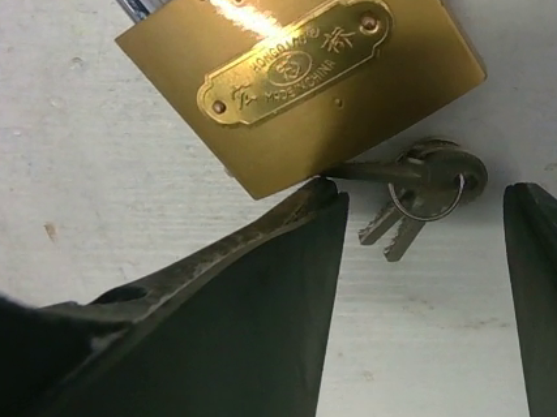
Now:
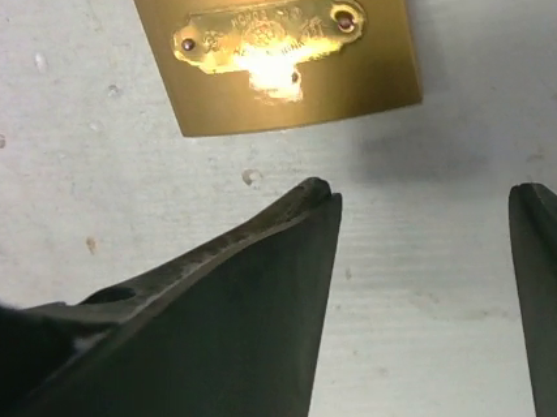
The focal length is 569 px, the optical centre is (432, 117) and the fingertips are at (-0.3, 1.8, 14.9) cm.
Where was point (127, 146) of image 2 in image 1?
[93, 126]
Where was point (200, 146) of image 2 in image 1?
[178, 133]
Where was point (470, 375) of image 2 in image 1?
[460, 382]
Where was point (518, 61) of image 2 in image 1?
[547, 60]
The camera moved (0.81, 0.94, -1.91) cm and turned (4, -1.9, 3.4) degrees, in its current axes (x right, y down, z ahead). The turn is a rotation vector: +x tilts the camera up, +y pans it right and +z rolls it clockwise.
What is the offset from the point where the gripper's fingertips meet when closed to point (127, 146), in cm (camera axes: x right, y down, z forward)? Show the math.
In image 1: (93, 126)
Lens distortion: small
Without the rotation = (93, 126) rotated by (-4, 1.9, -3.4) degrees = (119, 185)
Shift in y = 185 - 146 = 39 px
Pixels from centre = 185 - 117 = 68 px
Depth = (focal length · move down - pixels from centre · move ahead) / shift = (569 · 0.94 - 68 · (-1.91)) / 39 = (534.86 - (-129.88)) / 39 = 664.74 / 39 = 17.0 cm
Right of the camera = (x - centre x) · depth / focal length = (127 - 432) · 17.0 / 569 = -9.1 cm
Down from the camera = (y - centre y) · depth / focal length = (146 - 117) · 17.0 / 569 = 0.9 cm
From the fingertips = (right, down, depth) - fingertips = (-9.1, 0.9, 17.0) - (-0.3, 1.8, 14.9) = (-8.8, -0.9, 2.1) cm
Between the fingers? no
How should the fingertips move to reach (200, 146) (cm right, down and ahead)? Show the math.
In image 1: (178, 133)
Lens distortion: small
Without the rotation = (178, 133) rotated by (-4, 1.9, -3.4) degrees = (202, 187)
Shift in y = 187 - 146 = 41 px
Pixels from centre = 187 - 117 = 70 px
Depth = (focal length · move down - pixels from centre · move ahead) / shift = (569 · 0.94 - 70 · (-1.91)) / 41 = (534.86 - (-133.7)) / 41 = 668.56 / 41 = 16.3 cm
Right of the camera = (x - centre x) · depth / focal length = (200 - 432) · 16.3 / 569 = -6.6 cm
Down from the camera = (y - centre y) · depth / focal length = (146 - 117) · 16.3 / 569 = 0.8 cm
From the fingertips = (right, down, depth) - fingertips = (-6.6, 0.8, 16.3) - (-0.3, 1.8, 14.9) = (-6.3, -1.0, 1.4) cm
Between the fingers? no
